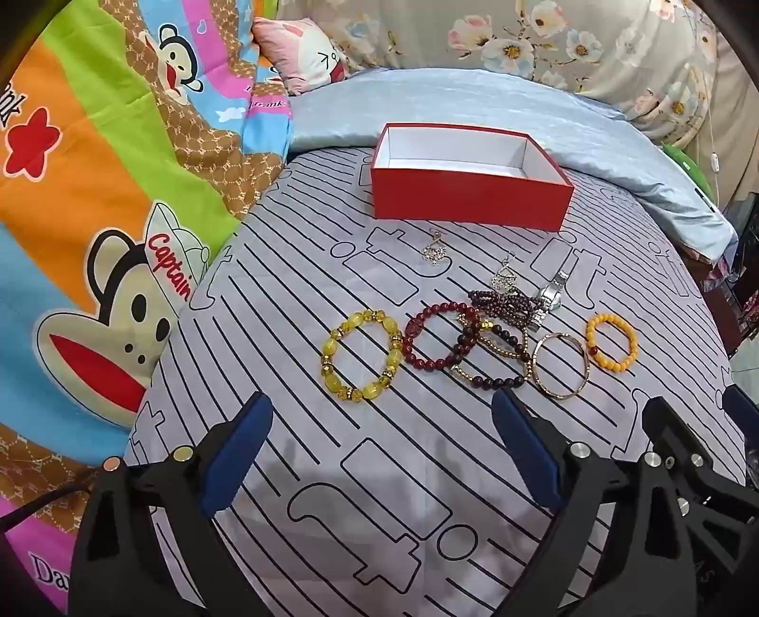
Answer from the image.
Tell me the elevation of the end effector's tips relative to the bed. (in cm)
7.3 centimeters

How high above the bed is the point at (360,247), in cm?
0.0 centimeters

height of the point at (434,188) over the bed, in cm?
4.3 centimeters

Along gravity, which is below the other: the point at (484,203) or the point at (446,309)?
the point at (446,309)

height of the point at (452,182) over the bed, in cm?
5.1 centimeters

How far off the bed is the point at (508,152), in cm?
2.5 centimeters

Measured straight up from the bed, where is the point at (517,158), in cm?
1.7 centimeters

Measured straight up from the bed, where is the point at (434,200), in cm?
2.8 centimeters

